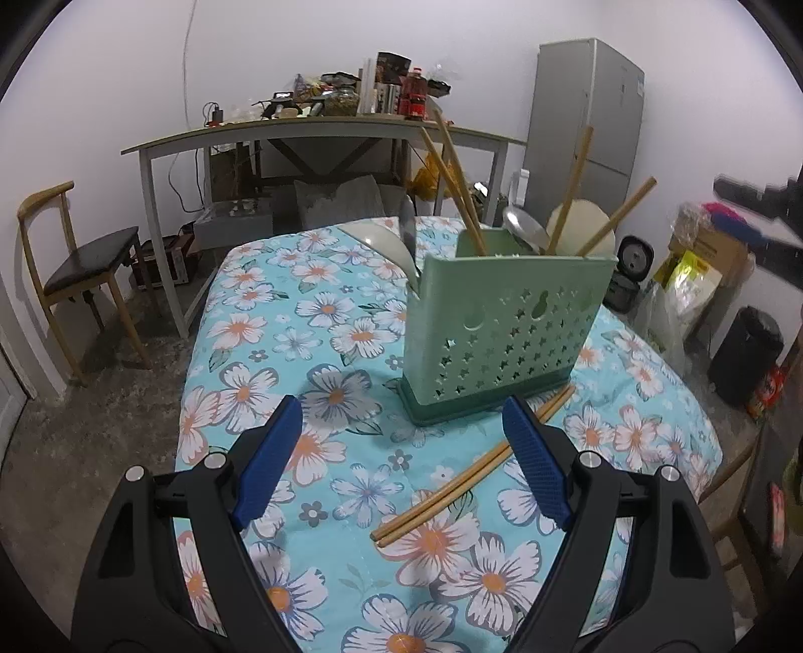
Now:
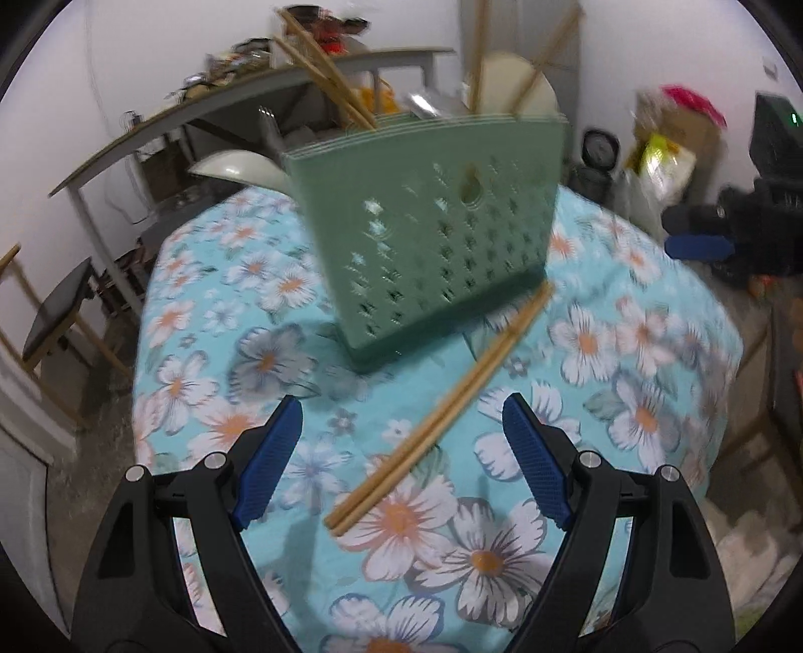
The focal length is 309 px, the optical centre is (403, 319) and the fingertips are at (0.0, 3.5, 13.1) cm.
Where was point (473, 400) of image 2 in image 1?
[502, 463]
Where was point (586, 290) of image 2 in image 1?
[599, 395]
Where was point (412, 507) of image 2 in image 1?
[444, 533]
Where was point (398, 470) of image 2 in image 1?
[438, 504]
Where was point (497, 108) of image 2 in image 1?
[574, 250]
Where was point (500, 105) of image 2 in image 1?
[577, 249]
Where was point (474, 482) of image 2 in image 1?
[494, 522]
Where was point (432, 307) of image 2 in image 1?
[484, 387]
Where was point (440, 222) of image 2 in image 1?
[513, 327]
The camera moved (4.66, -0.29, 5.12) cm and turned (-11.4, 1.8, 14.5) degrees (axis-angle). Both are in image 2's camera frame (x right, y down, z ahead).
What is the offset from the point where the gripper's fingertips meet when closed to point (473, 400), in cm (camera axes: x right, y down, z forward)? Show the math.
Same point in image 1: (502, 463)
Lens distortion: too large to triangulate
Estimated depth ≈ 17.8 cm
Right of the camera ≈ 4.2 cm
Down from the camera ≈ 4.8 cm
From the fingertips = (right, down, depth) - fingertips = (4.2, 4.8, 17.8) - (0.0, 3.5, 13.1) = (4.2, 1.3, 4.7) cm
Between the fingers? no
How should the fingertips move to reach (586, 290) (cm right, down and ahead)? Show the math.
Same point in image 1: (599, 395)
Lens distortion: too large to triangulate
Estimated depth ≈ 23.5 cm
Right of the camera ≈ 16.0 cm
Down from the camera ≈ -2.5 cm
From the fingertips = (right, down, depth) - fingertips = (16.0, -2.5, 23.5) - (0.0, 3.5, 13.1) = (16.0, -6.0, 10.4) cm
Between the fingers? no
